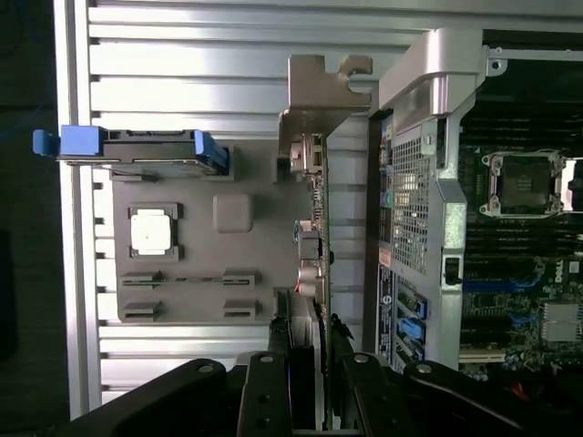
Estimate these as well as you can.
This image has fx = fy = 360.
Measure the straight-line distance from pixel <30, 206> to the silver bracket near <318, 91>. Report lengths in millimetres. 1490 millimetres
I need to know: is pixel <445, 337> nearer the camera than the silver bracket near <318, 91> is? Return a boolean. False
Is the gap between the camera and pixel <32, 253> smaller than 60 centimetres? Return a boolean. False
